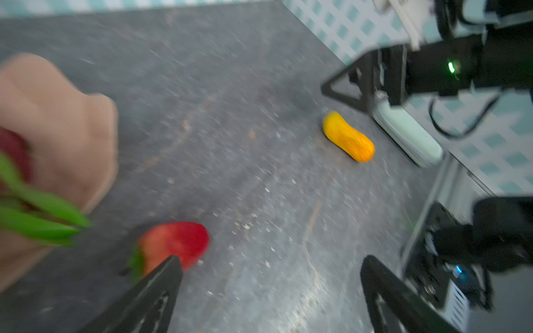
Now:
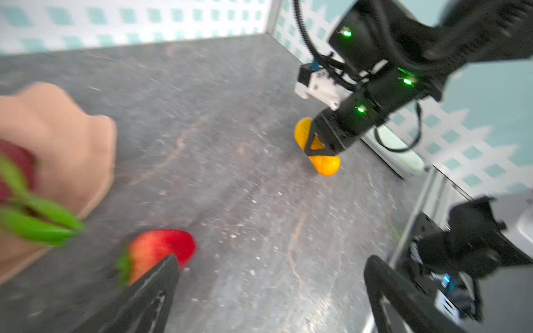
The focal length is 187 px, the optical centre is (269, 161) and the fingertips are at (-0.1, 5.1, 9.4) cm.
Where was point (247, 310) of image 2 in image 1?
[263, 302]
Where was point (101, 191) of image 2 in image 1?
[106, 183]
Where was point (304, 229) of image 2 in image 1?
[319, 219]
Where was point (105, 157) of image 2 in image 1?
[107, 144]
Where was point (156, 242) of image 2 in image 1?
[168, 237]
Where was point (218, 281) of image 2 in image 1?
[233, 274]
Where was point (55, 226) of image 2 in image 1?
[57, 223]
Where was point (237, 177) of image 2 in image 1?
[249, 163]
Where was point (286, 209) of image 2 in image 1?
[301, 199]
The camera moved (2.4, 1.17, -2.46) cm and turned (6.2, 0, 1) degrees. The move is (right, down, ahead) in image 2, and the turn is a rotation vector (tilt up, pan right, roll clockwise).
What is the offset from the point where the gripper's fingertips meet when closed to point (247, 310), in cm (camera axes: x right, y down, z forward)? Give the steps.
Same point in image 1: (263, 302)
Lens distortion: small
Without the rotation = (263, 302) rotated by (-6.2, 0, -1) degrees = (265, 337)
Parallax in y = 337 - 310 = 27 px
Pixels from centre = 337 - 161 = 176 px
Depth = (focal length * move down - pixels from centre * move ahead) / parallax = (187 * 1.17 - 176 * (-2.46)) / 27 = (218.79 - (-432.96)) / 27 = 651.75 / 27 = 24.1 cm
Right of the camera ~ -2.8 cm
Down from the camera ~ 18.0 cm
Offset = (right, down, depth) - fingertips = (-2.8, 18.0, 24.1) - (-0.1, 5.1, 9.4) = (-2.7, 12.9, 14.7) cm
Would the fingertips close on that exact spot? no
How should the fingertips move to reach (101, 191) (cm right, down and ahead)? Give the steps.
Same point in image 1: (106, 183)
Lens distortion: small
Without the rotation = (106, 183) rotated by (-6.2, 0, -1) degrees = (103, 207)
Parallax in y = 207 - 191 = 16 px
Pixels from centre = 207 - 161 = 46 px
Depth = (focal length * move down - pixels from centre * move ahead) / parallax = (187 * 1.17 - 46 * (-2.46)) / 16 = (218.79 - (-113.16)) / 16 = 331.95 / 16 = 20.7 cm
Right of the camera ~ -18.7 cm
Down from the camera ~ 3.2 cm
Offset = (right, down, depth) - fingertips = (-18.7, 3.2, 20.7) - (-0.1, 5.1, 9.4) = (-18.6, -1.9, 11.3) cm
Would the fingertips close on that exact spot? no
